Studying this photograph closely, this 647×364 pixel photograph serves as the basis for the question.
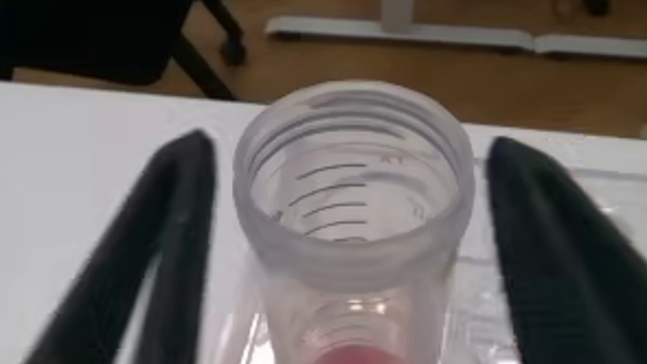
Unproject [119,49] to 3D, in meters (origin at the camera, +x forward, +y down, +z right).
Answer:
(0.848, -0.159, -0.245)

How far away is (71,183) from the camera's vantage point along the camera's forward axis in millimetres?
263

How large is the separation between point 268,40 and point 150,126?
53.92 inches

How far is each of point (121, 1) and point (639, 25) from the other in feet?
4.12

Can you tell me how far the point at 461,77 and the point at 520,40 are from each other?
0.17 m

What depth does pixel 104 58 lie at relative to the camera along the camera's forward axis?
0.85 m

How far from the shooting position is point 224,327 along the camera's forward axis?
0.711 feet

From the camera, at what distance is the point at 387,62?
154.3cm

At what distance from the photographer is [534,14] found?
1674 mm

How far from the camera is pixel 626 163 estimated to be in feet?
0.86

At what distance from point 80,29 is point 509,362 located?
748 millimetres

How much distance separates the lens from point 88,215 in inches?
9.89

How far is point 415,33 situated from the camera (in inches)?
61.55

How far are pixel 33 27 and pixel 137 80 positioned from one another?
13.3cm

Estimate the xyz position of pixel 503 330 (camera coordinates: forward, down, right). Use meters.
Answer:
(0.203, 0.042, 0.051)

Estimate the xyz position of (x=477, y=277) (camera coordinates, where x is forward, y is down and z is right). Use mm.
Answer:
(219, 29, 47)

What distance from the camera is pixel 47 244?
24.2 cm
